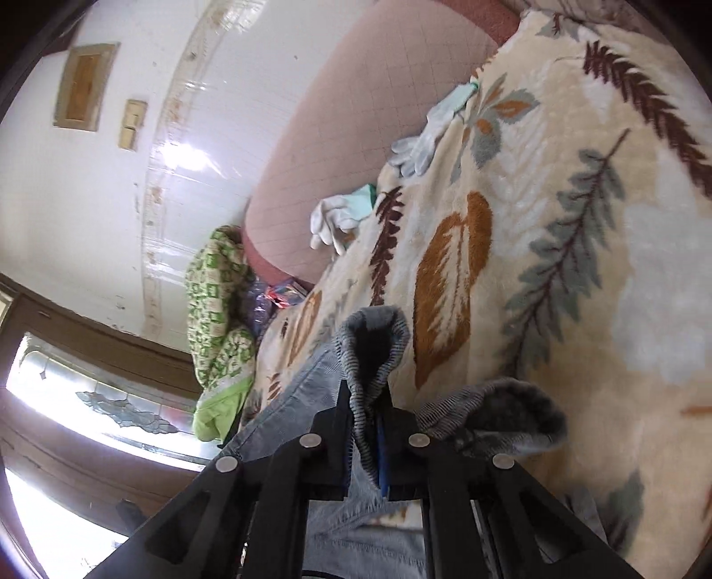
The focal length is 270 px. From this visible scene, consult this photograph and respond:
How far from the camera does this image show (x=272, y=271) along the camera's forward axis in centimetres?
59.4

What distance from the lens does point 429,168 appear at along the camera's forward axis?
0.306 metres

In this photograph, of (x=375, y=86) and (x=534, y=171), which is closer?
(x=534, y=171)

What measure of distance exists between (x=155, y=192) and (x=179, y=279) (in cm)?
40.7

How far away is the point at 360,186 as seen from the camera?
16.79 inches

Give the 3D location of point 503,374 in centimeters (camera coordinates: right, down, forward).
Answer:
(8.6, 3.6, 14.6)

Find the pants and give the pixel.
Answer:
(285, 401)

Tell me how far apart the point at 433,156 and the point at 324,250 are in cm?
29.1

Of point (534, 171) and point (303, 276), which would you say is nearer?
point (534, 171)

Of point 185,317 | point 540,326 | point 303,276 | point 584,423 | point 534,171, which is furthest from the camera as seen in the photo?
point 185,317

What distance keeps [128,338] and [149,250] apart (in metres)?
0.564

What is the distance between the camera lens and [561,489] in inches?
3.61

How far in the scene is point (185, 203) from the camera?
0.708 metres

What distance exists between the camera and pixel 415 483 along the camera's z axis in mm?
62

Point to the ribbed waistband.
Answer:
[374,343]

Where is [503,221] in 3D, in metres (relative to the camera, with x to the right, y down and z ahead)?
(0.111, -0.072, 0.184)

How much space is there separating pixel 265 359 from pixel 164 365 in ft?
2.899

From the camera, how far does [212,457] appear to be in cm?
101.9

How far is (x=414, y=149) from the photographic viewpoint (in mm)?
330
